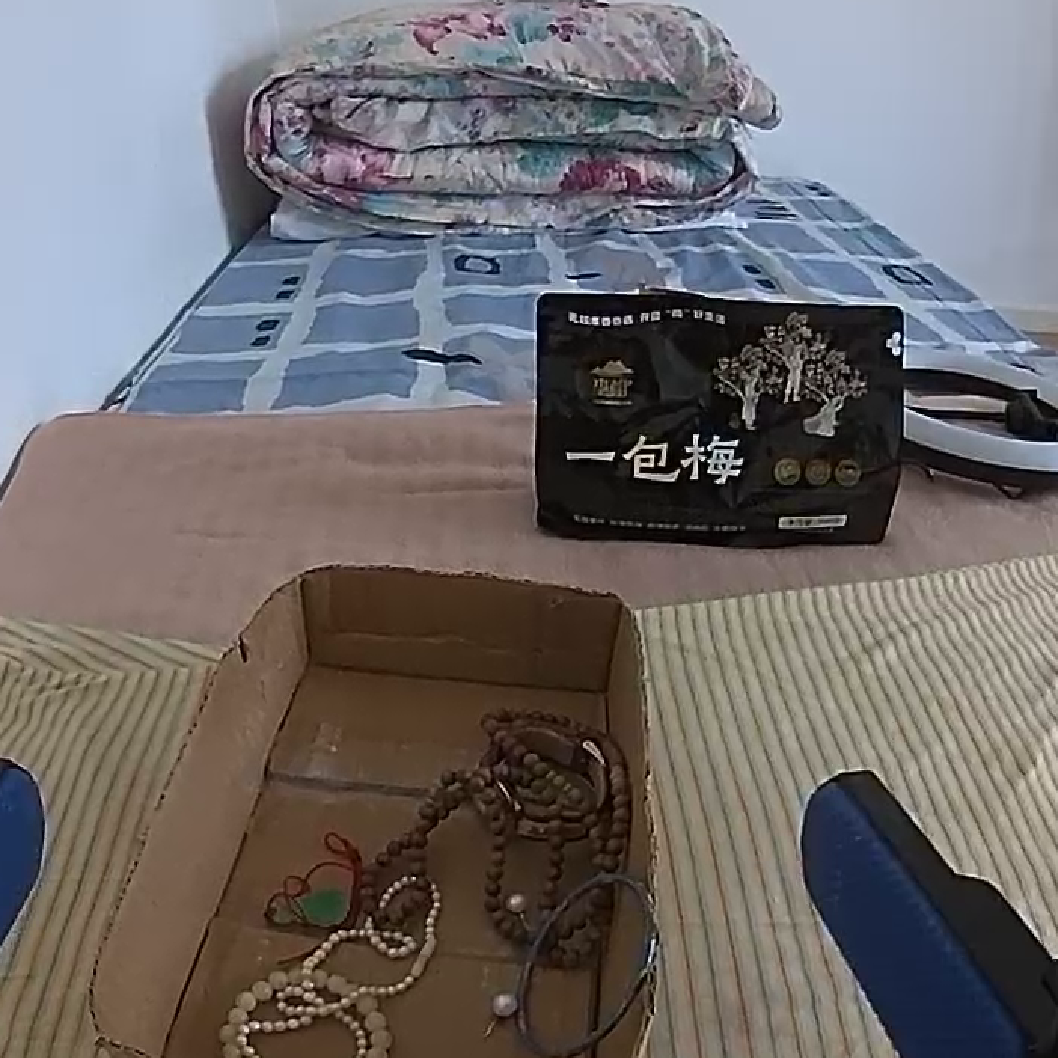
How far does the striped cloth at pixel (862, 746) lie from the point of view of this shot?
Looks like 404 mm.
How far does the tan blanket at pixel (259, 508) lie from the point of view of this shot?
Looks like 628 mm.
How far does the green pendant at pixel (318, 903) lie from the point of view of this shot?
Looks like 348 mm.
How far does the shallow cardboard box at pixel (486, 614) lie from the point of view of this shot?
Looks like 444 mm.
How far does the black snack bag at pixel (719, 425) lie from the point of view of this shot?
Looks like 548 mm.
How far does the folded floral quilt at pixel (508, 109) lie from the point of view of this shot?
Looks like 1181 mm.
